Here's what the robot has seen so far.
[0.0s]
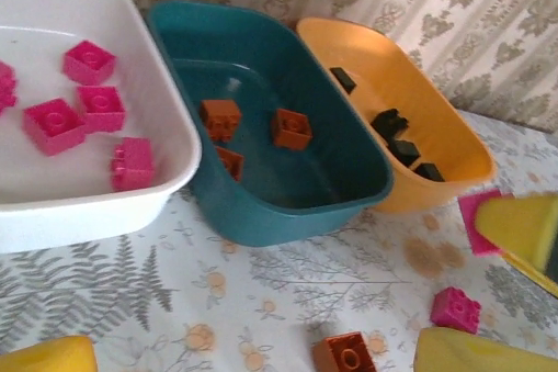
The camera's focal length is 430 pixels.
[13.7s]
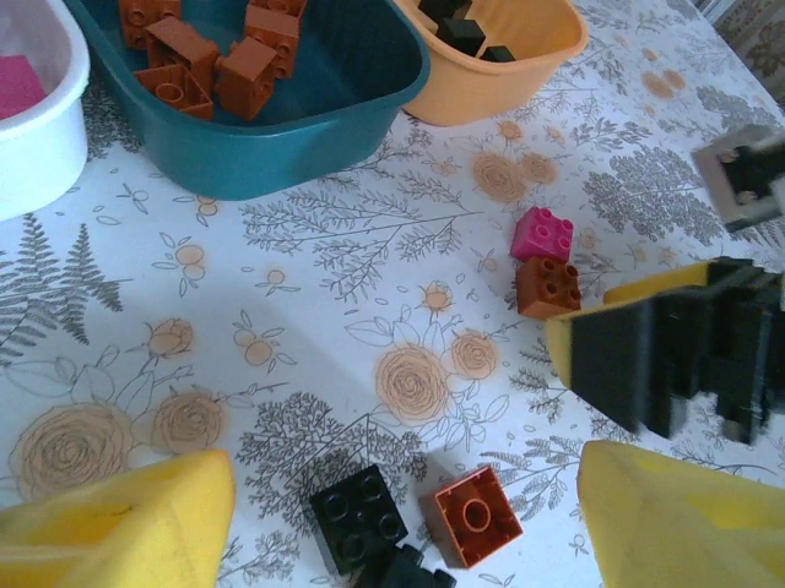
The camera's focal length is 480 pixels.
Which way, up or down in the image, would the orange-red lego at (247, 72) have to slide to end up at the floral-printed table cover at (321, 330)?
down

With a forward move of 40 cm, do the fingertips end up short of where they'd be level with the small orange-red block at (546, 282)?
no

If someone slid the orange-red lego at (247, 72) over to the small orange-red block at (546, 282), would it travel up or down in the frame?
down

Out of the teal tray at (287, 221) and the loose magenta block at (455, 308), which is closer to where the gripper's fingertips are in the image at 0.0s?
the teal tray

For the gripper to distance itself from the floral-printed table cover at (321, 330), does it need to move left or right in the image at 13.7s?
right

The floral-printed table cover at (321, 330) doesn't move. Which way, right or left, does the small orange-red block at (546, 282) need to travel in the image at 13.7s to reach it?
left

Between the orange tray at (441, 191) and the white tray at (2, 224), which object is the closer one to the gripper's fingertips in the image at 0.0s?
the white tray

